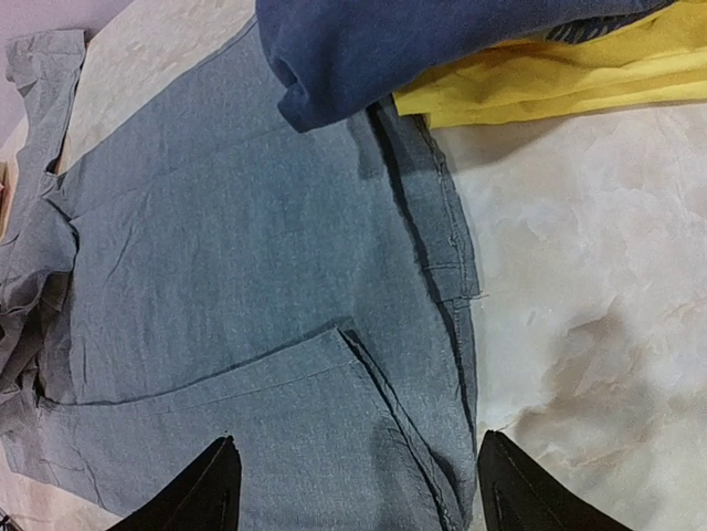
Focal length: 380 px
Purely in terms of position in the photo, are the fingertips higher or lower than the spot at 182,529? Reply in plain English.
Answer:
The fingertips are higher in the photo.
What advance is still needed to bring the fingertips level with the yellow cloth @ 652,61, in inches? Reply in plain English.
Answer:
To be level with the yellow cloth @ 652,61, the gripper must still advance 3.2in.
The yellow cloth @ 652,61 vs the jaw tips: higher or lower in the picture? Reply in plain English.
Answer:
In the picture, the yellow cloth @ 652,61 appears higher than the jaw tips.
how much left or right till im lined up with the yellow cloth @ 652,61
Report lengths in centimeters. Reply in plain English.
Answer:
The TCP must translate sideways to align with the yellow cloth @ 652,61, by 13.4cm right.
